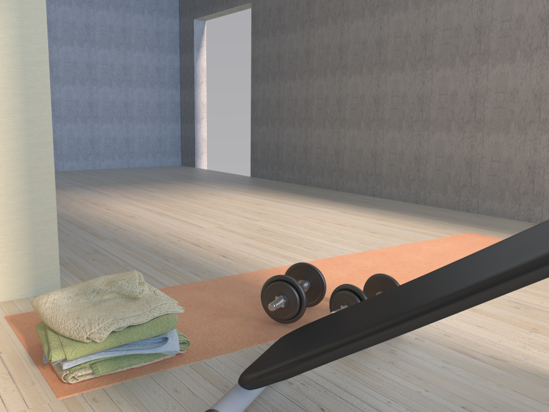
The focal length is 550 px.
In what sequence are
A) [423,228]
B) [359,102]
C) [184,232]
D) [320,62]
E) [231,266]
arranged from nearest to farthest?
[231,266]
[184,232]
[423,228]
[359,102]
[320,62]

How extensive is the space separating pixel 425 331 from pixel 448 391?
0.43m

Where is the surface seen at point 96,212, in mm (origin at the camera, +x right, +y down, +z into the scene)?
(-1348, 52, 4162)

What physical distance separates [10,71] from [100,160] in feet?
18.8

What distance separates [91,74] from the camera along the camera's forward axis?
7374mm

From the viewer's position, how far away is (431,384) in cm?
154

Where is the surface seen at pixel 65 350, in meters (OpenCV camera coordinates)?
(-0.55, 0.38, 1.45)

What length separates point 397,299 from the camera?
1.27 metres

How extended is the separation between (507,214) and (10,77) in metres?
3.44

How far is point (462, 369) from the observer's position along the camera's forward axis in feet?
5.37

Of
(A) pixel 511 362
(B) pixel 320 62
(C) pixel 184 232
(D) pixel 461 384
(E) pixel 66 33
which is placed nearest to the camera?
(D) pixel 461 384

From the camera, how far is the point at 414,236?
137 inches

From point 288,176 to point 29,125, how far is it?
4.24 meters

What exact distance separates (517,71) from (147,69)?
209 inches

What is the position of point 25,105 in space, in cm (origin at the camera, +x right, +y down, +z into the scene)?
(-96, -39, 211)

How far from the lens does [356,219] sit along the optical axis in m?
4.04

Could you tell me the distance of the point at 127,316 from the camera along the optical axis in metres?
1.56

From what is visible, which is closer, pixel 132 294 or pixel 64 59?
pixel 132 294

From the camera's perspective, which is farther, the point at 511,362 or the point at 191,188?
the point at 191,188

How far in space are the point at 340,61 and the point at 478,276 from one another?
4.58 metres

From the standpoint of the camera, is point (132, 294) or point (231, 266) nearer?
point (132, 294)

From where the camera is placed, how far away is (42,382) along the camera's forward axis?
1.50m

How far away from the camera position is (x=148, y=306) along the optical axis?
5.42 ft
